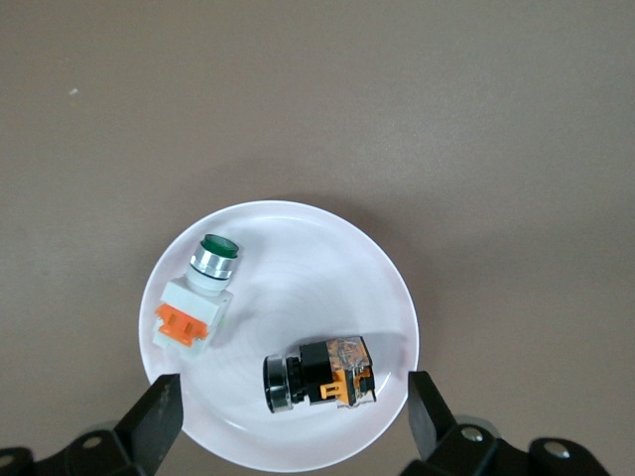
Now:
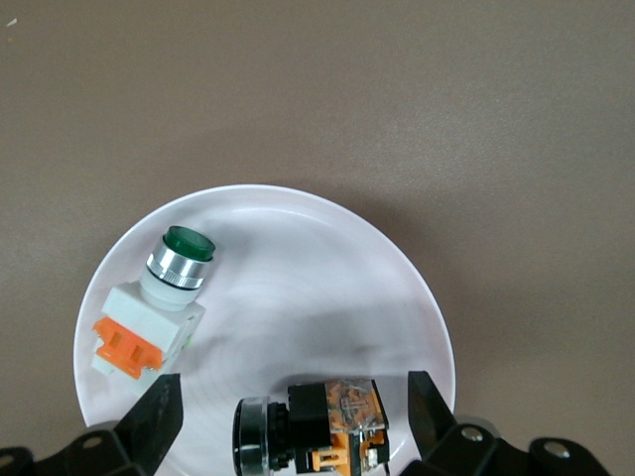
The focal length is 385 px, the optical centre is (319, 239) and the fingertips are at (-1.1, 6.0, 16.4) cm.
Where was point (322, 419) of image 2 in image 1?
[325, 363]
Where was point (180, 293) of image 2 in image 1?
[216, 282]
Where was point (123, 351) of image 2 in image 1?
[178, 327]
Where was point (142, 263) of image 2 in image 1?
[187, 262]
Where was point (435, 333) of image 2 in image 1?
[403, 301]
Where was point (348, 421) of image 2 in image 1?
[344, 363]
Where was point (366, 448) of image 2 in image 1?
[358, 381]
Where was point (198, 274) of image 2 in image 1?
[228, 267]
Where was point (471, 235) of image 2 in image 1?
[425, 225]
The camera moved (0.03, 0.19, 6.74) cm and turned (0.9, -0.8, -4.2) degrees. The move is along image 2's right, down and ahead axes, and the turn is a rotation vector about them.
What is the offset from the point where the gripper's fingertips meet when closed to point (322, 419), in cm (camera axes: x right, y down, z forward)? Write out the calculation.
In image 1: (325, 363)
Lens distortion: small
Without the rotation = (325, 363) rotated by (-0.9, 0.8, 4.2) degrees = (321, 370)
Parallax in y = 370 - 419 = -49 px
Pixels from centre = 370 - 239 = 131 px
Depth = (focal length * move down - pixels from centre * move ahead) / parallax = (385 * 0.19 - 131 * 6.74) / (-49) = (73.15 - 882.94) / (-49) = -809.79 / (-49) = 16.5 cm
Right of the camera = (x - centre x) * depth / focal length = (322 - 319) * 16.5 / 385 = 0.1 cm
Down from the camera = (y - centre y) * depth / focal length = (419 - 239) * 16.5 / 385 = 7.7 cm
From the fingertips = (right, down, depth) - fingertips = (0.1, 7.7, 16.5) - (-1.1, 6.0, 16.4) = (1.2, 1.7, 0.1) cm
If I closed now, would that point be between the fingertips? maybe
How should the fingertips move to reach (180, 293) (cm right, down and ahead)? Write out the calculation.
In image 1: (216, 282)
Lens distortion: small
Without the rotation = (216, 282) rotated by (-0.9, 0.8, 4.2) degrees = (218, 281)
Parallax in x = 218 - 180 = 38 px
Pixels from centre = 218 - 319 = -101 px
Depth = (focal length * move right - pixels from centre * move ahead) / parallax = (385 * 0.03 - (-101) * 6.74) / 38 = (11.55 - (-680.74)) / 38 = 692.29 / 38 = 18.2 cm
Right of the camera = (x - centre x) * depth / focal length = (180 - 319) * 18.2 / 385 = -6.6 cm
Down from the camera = (y - centre y) * depth / focal length = (293 - 239) * 18.2 / 385 = 2.6 cm
From the fingertips = (right, down, depth) - fingertips = (-6.6, 2.6, 18.2) - (-1.1, 6.0, 16.4) = (-5.5, -3.4, 1.8) cm
If I closed now, would that point be between the fingertips? no
